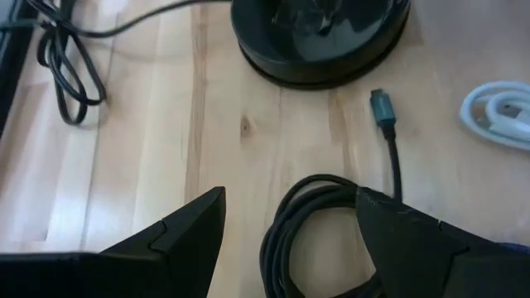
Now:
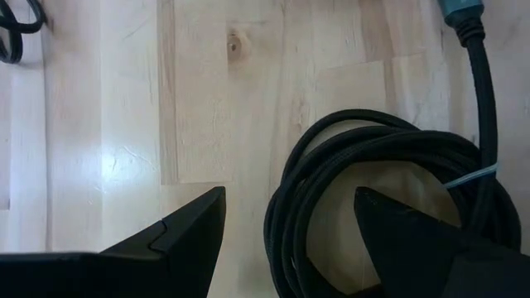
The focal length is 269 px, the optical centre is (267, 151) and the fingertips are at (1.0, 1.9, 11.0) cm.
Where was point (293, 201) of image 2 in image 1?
[281, 234]
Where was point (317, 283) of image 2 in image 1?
[298, 297]
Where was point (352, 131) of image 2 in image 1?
[321, 187]
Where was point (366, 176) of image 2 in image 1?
[330, 221]
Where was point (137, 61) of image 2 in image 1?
[173, 131]
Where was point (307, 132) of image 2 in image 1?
[293, 188]
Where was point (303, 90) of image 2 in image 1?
[290, 160]
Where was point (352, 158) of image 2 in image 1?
[322, 203]
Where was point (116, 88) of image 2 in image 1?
[154, 150]
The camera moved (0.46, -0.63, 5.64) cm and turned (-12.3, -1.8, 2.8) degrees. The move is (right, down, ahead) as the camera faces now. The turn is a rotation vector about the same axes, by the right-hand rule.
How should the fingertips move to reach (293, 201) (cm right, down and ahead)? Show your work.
Match in image 1: (281, 234)
Lens distortion: small
Corrected for the turn = (281, 234) rotated by (12.3, 1.8, -2.8) degrees = (291, 173)
Parallax in y = 173 − 201 = -28 px
Pixels from centre = 173 − 151 = 22 px
Depth = (focal length × move down − pixels from centre × move ahead) / parallax = (269 × (-0.63) − 22 × 5.64) / (-28) = (-169.47 − 124.08) / (-28) = -293.55 / (-28) = 10.5 cm
Right of the camera = (x − centre x) × depth / focal length = (293 − 267) × 10.5 / 269 = 1.0 cm
Down from the camera = (y − centre y) × depth / focal length = (201 − 151) × 10.5 / 269 = 2.0 cm
From the fingertips = (right, down, depth) − fingertips = (1.0, 2.0, 10.5) − (1.0, 1.9, 11.0) = (0.0, 0.1, -0.5) cm
Between the fingers? yes
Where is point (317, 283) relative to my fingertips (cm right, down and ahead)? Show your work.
Match in image 1: (298, 297)
Lens distortion: small
Corrected for the turn = (298, 297) rotated by (12.3, 1.8, -2.8) degrees = (309, 228)
Parallax in y = 228 − 283 = -55 px
Pixels from centre = 228 − 151 = 77 px
Depth = (focal length × move down − pixels from centre × move ahead) / parallax = (269 × (-0.63) − 77 × 5.64) / (-55) = (-169.47 − 434.28) / (-55) = -603.75 / (-55) = 11.0 cm
Right of the camera = (x − centre x) × depth / focal length = (317 − 267) × 11.0 / 269 = 2.0 cm
Down from the camera = (y − centre y) × depth / focal length = (283 − 151) × 11.0 / 269 = 5.4 cm
From the fingertips = (right, down, depth) − fingertips = (2.0, 5.4, 11.0) − (1.0, 1.9, 11.0) = (1.0, 3.5, 0.0) cm
Between the fingers? no
